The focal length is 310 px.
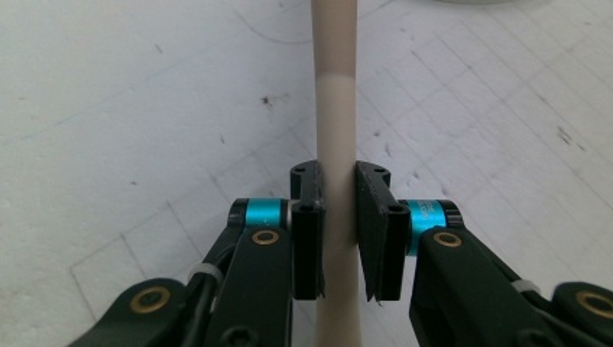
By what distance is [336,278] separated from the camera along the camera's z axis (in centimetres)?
9.5

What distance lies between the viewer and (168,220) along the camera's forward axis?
4.94 inches

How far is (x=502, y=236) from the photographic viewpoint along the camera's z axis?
0.136m

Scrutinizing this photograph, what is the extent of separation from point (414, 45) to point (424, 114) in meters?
0.042

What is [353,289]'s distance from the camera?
0.315ft

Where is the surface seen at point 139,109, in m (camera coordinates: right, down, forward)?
(-0.075, -0.029, 0.140)

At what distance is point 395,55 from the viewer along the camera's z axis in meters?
0.163

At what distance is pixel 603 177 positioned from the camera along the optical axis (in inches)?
5.93

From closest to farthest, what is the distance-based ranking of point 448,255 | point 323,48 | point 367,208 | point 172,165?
1. point 448,255
2. point 367,208
3. point 323,48
4. point 172,165

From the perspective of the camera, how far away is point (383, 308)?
0.118m

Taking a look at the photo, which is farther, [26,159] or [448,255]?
[26,159]

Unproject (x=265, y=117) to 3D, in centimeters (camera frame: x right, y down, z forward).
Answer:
(-1.9, -2.6, 14.4)

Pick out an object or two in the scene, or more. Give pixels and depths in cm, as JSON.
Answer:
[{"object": "handle", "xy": [336, 109], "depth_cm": 10.8}]

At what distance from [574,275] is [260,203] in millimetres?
140

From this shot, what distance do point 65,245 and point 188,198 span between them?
0.048 m

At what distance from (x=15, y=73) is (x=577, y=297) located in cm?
20.9

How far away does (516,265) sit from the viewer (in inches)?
5.21

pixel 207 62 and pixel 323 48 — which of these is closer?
pixel 323 48
